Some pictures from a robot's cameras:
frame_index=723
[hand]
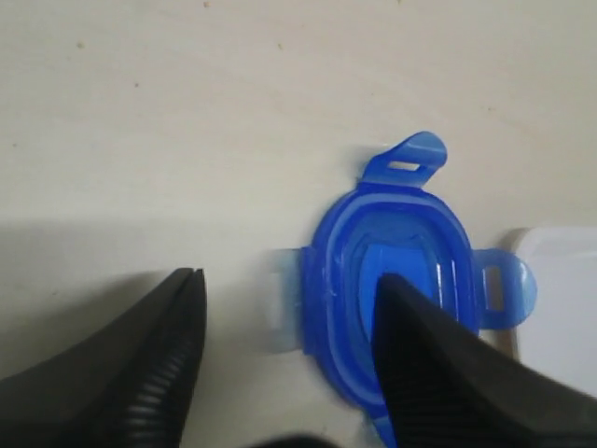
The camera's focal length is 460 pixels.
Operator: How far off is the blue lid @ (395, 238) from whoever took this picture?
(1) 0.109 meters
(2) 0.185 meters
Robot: (2) 0.185 meters
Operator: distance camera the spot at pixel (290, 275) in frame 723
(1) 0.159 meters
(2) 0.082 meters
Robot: (1) 0.159 meters
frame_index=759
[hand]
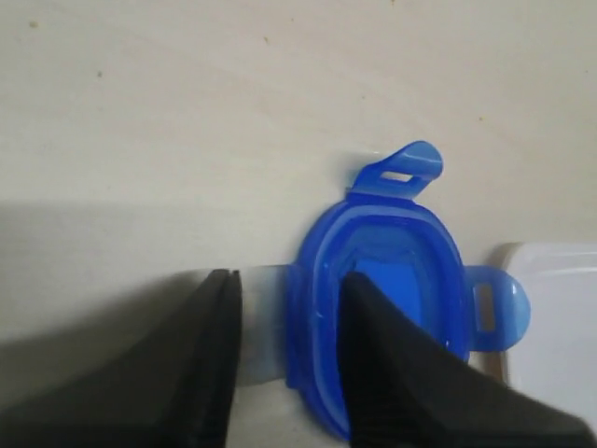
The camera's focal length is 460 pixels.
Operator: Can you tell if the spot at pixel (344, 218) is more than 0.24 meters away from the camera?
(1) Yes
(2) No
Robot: (2) No
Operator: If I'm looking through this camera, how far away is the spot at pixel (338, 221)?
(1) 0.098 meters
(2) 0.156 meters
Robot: (2) 0.156 meters
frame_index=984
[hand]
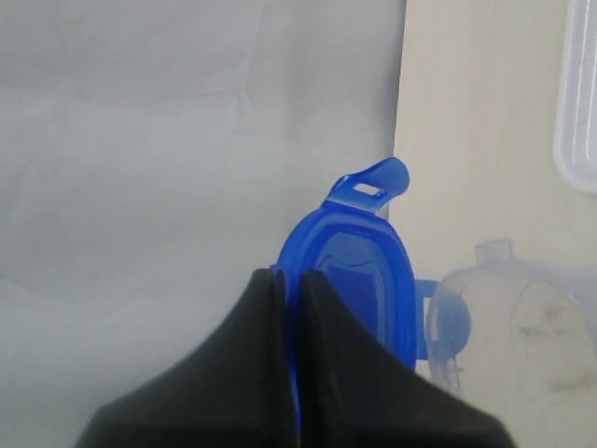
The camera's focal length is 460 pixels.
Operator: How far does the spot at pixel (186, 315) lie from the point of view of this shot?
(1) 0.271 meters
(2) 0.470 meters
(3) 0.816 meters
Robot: (2) 0.470 meters
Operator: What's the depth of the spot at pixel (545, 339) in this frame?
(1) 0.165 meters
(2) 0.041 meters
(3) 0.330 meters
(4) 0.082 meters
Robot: (3) 0.330 meters
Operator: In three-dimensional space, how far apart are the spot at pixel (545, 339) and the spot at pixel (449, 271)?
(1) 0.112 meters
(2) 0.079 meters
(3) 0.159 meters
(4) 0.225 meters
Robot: (1) 0.112 meters
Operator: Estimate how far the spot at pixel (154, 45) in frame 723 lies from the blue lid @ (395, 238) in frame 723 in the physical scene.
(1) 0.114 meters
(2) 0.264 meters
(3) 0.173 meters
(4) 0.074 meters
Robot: (1) 0.114 meters
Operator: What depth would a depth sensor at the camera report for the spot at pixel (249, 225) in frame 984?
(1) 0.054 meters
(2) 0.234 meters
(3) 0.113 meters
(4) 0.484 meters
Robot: (4) 0.484 meters
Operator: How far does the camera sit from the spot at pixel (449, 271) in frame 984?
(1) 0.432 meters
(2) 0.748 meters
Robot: (1) 0.432 meters
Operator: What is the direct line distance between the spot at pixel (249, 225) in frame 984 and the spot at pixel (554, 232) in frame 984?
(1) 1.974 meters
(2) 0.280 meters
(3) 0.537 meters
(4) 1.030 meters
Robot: (2) 0.280 meters
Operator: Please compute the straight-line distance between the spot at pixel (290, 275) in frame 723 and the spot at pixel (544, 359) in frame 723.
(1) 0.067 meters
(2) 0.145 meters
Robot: (2) 0.145 meters
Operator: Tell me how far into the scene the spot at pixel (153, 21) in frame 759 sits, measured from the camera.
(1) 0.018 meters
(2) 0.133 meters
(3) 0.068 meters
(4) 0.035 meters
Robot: (2) 0.133 meters
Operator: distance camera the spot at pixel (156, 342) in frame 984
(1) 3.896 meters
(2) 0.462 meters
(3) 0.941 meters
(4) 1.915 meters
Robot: (2) 0.462 meters
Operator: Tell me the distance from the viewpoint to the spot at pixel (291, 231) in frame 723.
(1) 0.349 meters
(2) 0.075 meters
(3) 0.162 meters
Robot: (3) 0.162 meters
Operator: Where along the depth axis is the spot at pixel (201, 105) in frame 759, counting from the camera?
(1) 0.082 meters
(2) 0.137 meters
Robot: (2) 0.137 meters
